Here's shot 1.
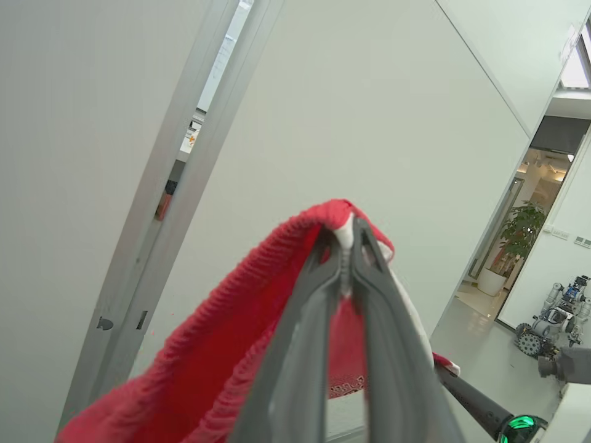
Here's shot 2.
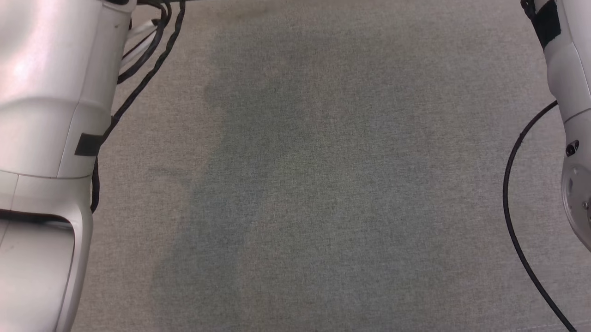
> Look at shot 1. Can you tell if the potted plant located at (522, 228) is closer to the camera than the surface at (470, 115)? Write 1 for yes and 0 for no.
0
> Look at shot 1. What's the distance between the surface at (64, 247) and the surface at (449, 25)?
78.7 cm.
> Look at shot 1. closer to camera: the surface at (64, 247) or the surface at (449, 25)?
The surface at (64, 247).
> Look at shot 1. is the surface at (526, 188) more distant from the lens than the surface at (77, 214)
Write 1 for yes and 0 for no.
1
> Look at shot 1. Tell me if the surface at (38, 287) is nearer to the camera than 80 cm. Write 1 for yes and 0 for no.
1
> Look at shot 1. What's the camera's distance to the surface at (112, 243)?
43.8 cm.
